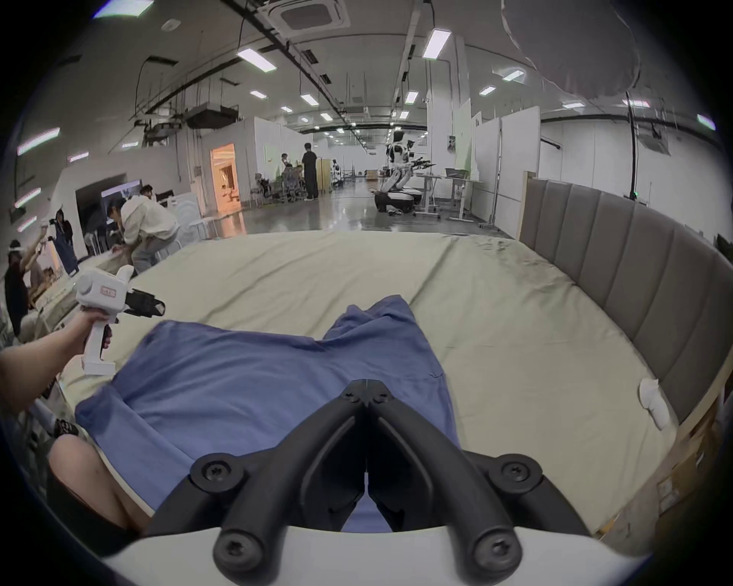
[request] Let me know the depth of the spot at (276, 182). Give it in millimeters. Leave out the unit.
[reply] 5837
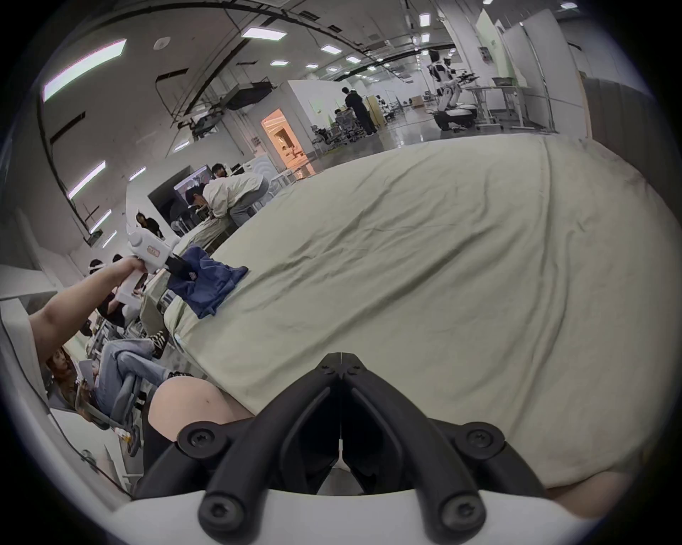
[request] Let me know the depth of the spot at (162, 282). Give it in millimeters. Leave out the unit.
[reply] 1180
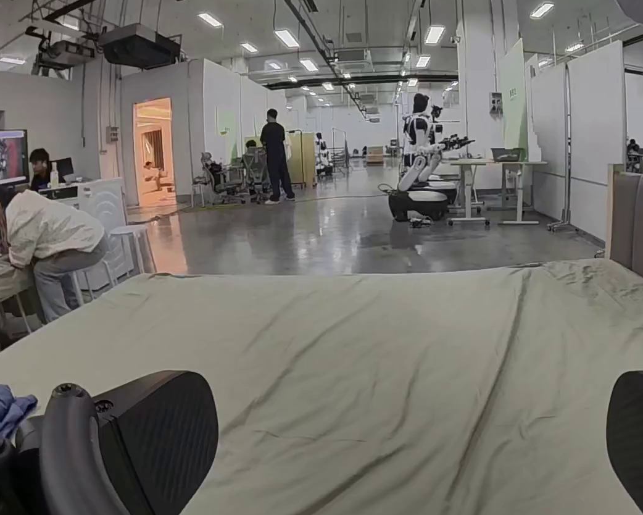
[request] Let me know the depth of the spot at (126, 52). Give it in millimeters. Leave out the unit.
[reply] 5669
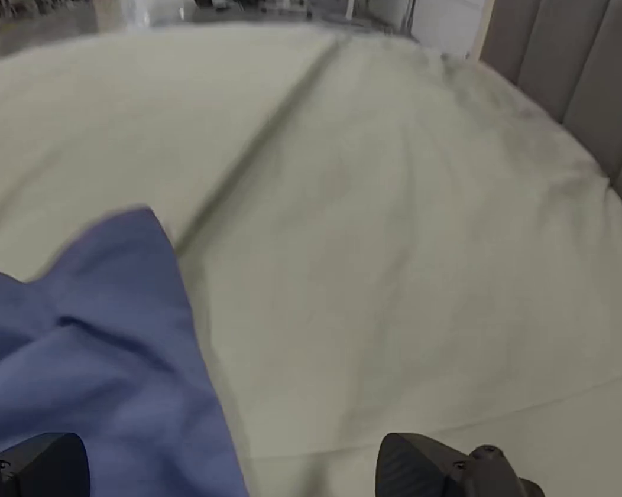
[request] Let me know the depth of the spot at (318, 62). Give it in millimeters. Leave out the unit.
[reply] 460
